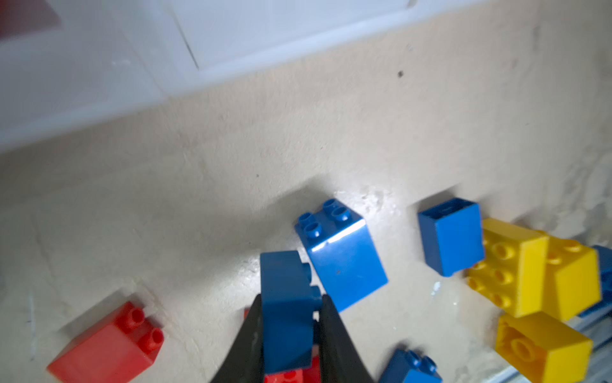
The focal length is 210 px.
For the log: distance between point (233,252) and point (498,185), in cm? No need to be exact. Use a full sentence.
Measured point to point, point (233,252) and point (498,185) are 19 centimeters apart.
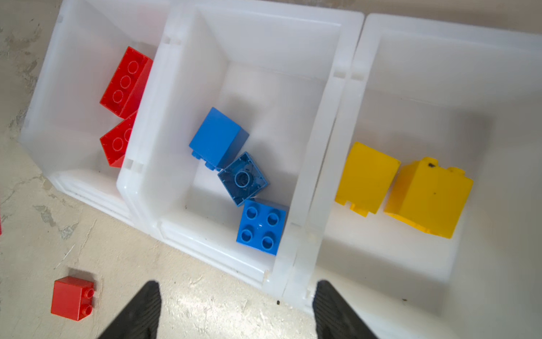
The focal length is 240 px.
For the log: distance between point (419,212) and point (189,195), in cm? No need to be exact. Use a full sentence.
Measured point to point, point (419,212) and point (189,195) are 19 centimeters apart.
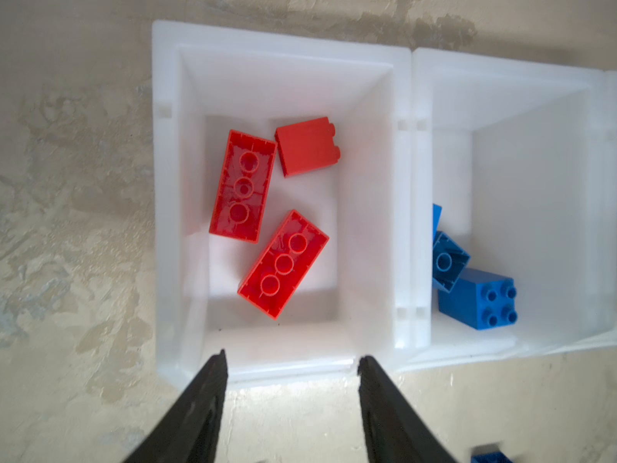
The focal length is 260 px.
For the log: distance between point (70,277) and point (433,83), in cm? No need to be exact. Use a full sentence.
Measured point to point, point (70,277) and point (433,83) are 25 centimeters apart.
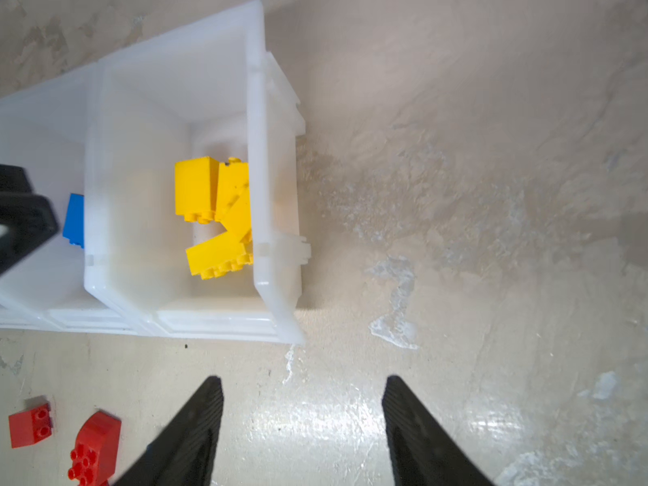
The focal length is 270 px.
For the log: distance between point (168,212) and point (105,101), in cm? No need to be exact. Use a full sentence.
Measured point to point, point (168,212) and point (105,101) are 8 centimeters apart.
